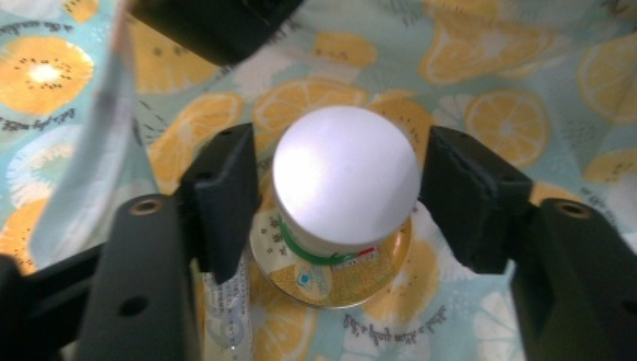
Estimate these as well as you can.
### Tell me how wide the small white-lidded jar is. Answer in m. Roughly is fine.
0.04 m.

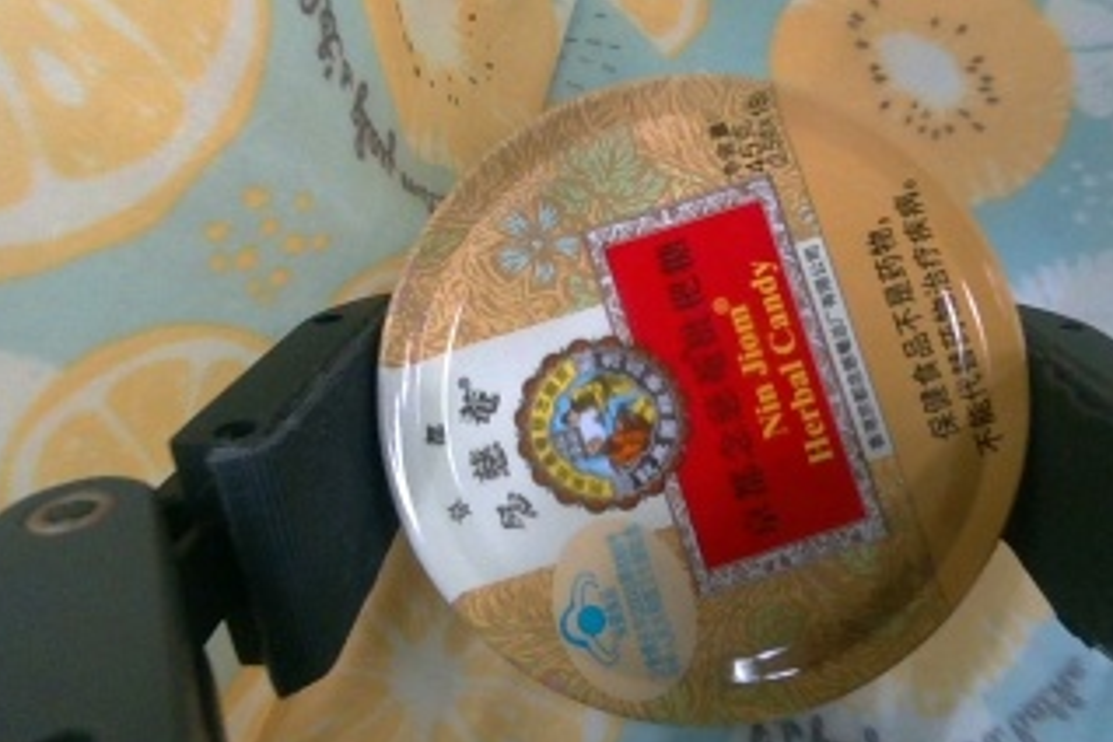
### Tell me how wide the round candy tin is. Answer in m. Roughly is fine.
0.06 m.

